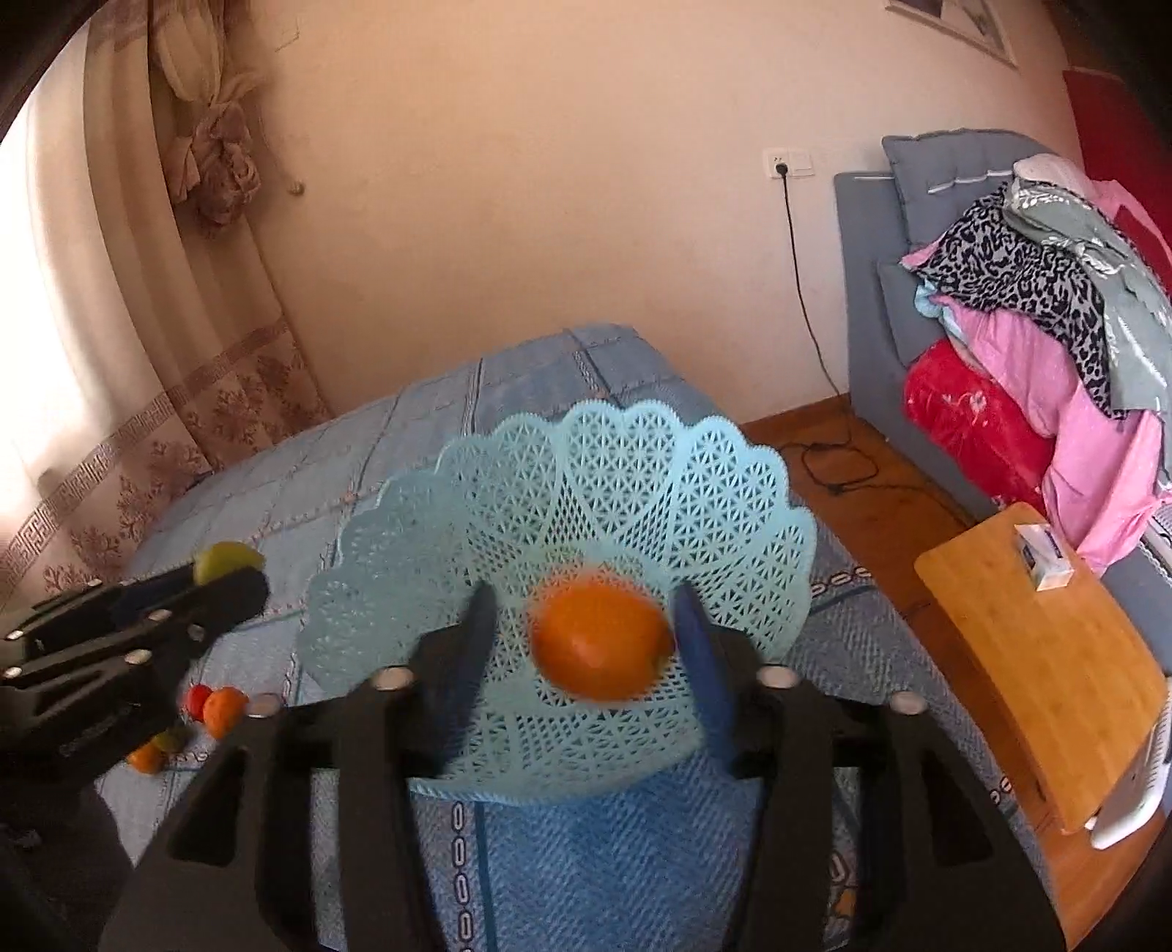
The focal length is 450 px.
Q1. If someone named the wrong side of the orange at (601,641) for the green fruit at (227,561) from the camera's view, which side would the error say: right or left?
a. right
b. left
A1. a

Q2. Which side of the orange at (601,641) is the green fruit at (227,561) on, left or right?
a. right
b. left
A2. b

